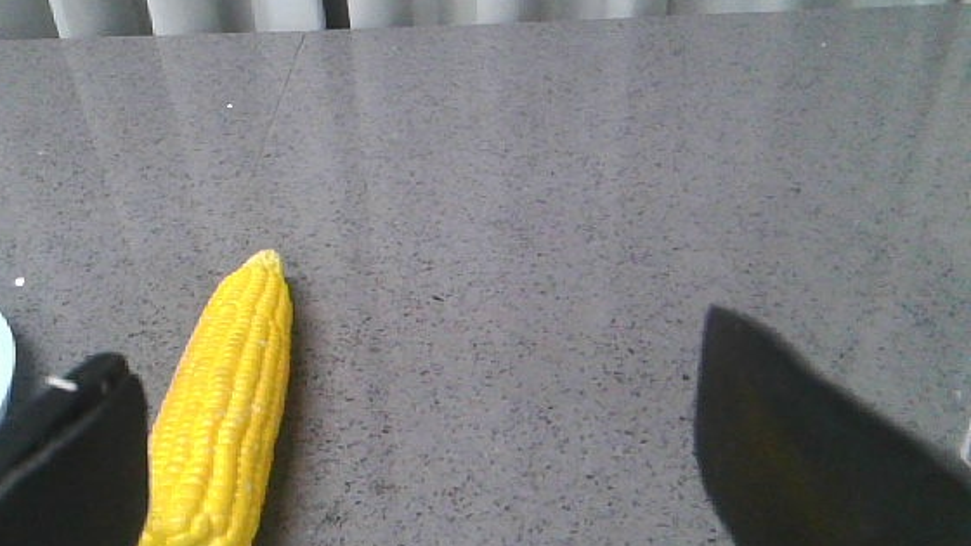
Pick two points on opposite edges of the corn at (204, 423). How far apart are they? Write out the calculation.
Actual span ~ 4.6 cm
Edges: (159, 413), (275, 439)
Apparent span = sqrt((275 - 159)**2 + (439 - 413)**2) = 119 px
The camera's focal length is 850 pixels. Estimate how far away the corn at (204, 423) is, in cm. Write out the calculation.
Distance from the camera = focal length * actual span / apparent span = 850 * 4.6 / 119 = 32.9 cm
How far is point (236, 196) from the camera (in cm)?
53.5
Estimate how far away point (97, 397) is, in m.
0.10
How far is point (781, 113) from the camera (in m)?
0.58
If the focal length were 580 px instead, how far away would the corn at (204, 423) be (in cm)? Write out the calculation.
Distance from the camera = focal length * actual span / apparent span = 580 * 4.6 / 119 = 22.4 cm
